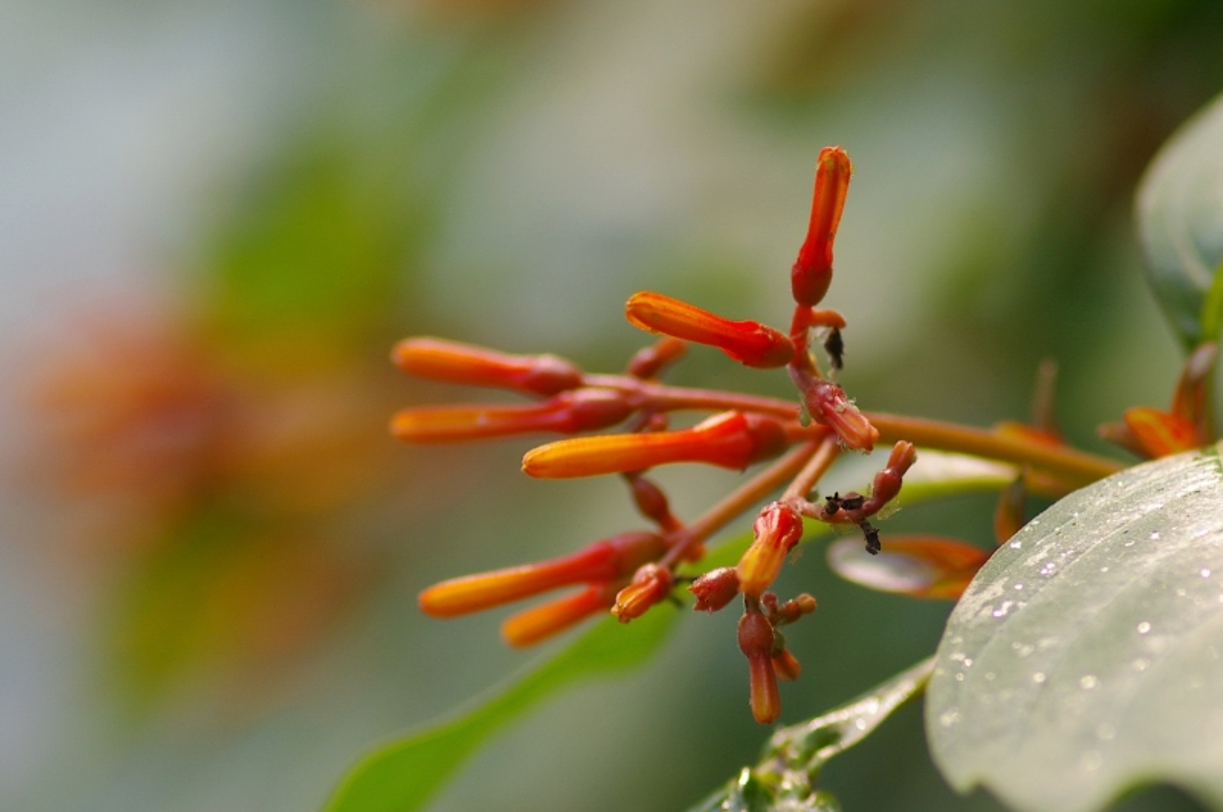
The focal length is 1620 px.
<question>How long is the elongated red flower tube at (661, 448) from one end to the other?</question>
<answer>1.9 centimeters.</answer>
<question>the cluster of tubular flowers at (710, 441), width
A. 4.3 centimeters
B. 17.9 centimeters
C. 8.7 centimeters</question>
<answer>A. 4.3 centimeters</answer>
